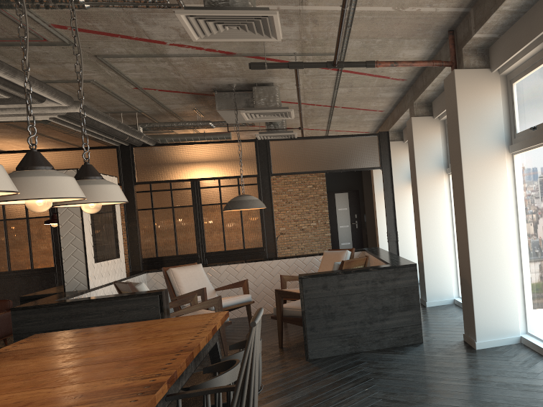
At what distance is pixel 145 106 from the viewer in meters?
9.32

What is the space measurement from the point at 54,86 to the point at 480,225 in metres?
5.15

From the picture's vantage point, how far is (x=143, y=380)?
269cm

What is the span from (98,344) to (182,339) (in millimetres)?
482

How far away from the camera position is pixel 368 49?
20.9 ft

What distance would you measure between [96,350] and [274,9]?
117 inches

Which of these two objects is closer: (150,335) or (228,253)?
(150,335)

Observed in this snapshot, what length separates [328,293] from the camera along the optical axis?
605cm

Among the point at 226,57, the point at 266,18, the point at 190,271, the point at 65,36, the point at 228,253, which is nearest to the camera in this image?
the point at 266,18

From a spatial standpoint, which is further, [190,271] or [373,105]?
[373,105]

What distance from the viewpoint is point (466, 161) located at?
17.7 ft

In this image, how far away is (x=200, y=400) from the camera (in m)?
3.49

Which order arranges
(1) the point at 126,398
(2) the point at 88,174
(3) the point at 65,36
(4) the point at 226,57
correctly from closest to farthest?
(1) the point at 126,398 < (2) the point at 88,174 < (3) the point at 65,36 < (4) the point at 226,57

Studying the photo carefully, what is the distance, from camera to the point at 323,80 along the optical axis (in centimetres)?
779

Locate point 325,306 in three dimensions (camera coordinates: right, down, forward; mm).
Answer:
(515, 1017, 6050)

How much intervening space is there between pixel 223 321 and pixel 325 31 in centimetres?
293

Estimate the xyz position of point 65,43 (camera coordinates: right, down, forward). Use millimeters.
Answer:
(-1686, -1398, 6207)

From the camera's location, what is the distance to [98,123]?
844 cm

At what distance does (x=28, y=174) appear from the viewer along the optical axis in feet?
10.0

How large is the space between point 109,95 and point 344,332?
444 centimetres

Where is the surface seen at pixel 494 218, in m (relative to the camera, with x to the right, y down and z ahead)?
(2.03, 0.14, 5.38)

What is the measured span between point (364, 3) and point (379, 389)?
123 inches

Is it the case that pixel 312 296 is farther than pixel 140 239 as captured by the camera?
No
